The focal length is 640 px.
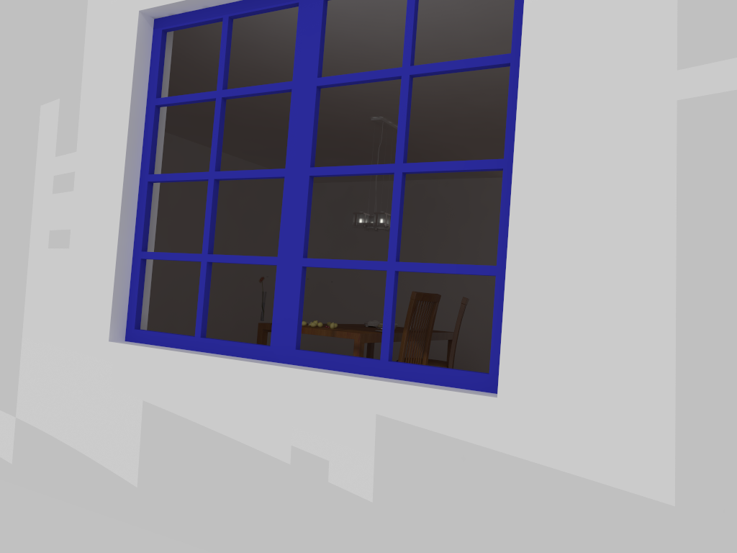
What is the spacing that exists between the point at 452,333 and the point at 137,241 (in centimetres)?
366

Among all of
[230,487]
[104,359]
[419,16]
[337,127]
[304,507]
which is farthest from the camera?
[337,127]

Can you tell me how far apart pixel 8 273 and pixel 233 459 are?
63.3 inches

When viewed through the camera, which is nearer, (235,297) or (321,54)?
(321,54)

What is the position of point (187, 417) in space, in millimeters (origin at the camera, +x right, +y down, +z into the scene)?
(-697, 542, 2457)

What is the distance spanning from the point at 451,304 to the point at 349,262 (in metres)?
5.38

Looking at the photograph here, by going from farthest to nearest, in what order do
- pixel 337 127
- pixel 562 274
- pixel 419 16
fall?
pixel 337 127 → pixel 419 16 → pixel 562 274

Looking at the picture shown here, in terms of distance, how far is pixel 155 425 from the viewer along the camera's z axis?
2.54 m

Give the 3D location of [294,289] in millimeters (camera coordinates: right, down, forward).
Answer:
(-272, 49, 2357)

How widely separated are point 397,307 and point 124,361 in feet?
17.7

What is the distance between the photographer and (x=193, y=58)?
14.1ft

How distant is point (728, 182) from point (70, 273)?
8.46 ft

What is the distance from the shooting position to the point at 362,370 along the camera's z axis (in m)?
2.20

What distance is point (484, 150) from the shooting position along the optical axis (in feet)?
20.1

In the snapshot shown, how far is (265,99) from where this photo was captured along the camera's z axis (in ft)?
16.6

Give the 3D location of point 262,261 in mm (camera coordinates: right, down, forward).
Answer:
(-405, -56, 2437)

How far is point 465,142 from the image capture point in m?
5.90

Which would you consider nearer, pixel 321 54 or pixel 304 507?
pixel 304 507

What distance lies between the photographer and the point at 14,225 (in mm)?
3093

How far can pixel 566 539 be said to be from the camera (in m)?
1.75

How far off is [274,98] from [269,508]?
3571mm

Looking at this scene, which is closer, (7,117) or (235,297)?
(7,117)

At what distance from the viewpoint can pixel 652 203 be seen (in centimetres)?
170
